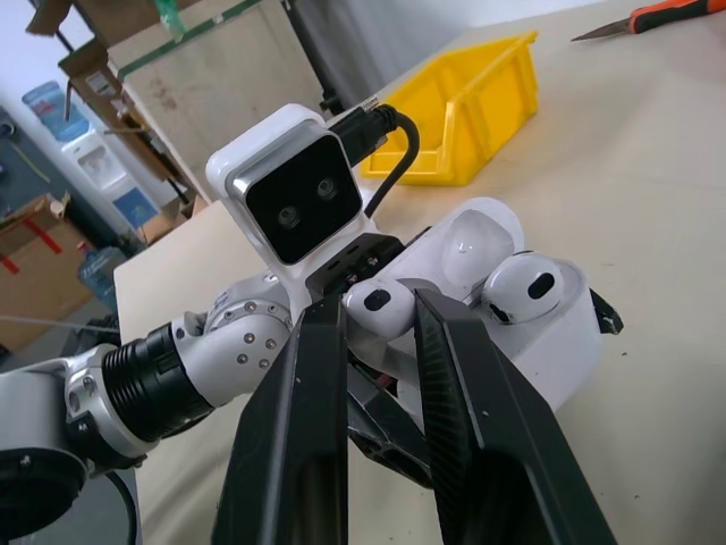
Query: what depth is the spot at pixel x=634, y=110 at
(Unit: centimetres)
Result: 36 cm
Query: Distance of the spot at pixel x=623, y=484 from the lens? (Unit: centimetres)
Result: 17 cm
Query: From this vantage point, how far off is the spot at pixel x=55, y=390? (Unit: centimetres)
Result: 22 cm
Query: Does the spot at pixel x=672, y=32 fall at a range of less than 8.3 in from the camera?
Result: nope
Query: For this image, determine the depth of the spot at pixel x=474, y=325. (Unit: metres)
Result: 0.08 m
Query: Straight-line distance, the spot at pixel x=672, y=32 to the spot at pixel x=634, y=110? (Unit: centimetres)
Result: 16 cm
